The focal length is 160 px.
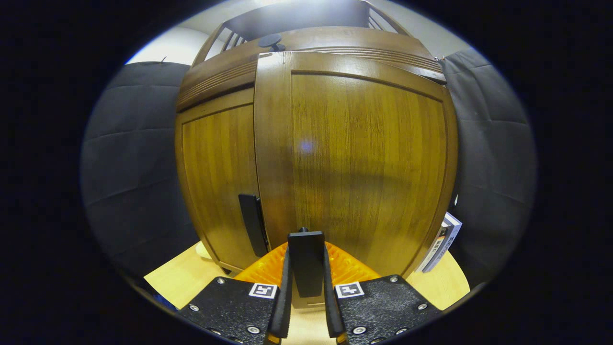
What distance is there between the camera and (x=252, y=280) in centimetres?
6.9

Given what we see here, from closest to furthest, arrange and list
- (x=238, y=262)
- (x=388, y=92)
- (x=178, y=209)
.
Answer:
(x=388, y=92), (x=238, y=262), (x=178, y=209)

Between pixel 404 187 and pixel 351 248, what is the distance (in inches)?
3.82

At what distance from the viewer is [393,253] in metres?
0.154

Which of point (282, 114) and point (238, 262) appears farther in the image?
point (238, 262)

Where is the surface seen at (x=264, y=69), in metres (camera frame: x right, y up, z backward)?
(-0.040, 0.112, -0.104)

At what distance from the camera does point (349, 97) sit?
4.42 inches

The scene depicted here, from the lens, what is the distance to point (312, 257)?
4.62 inches

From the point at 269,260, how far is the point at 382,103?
0.570 feet

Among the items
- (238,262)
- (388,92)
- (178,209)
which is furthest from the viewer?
(178,209)

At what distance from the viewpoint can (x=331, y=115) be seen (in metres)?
0.119

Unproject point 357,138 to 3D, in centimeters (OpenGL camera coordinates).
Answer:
(4.3, 3.7, -12.2)

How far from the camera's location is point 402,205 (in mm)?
132

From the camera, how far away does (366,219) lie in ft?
0.461

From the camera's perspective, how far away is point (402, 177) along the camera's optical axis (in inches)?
4.92

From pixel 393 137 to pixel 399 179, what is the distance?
45 mm

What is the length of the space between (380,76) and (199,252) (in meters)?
0.600

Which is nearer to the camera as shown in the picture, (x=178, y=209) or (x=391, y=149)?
(x=391, y=149)

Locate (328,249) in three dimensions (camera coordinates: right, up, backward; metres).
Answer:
(0.018, -0.071, -0.117)

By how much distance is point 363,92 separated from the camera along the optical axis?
0.109 m

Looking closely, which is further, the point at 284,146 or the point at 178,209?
the point at 178,209

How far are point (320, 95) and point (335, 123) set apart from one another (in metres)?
0.031

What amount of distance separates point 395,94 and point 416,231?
172 millimetres
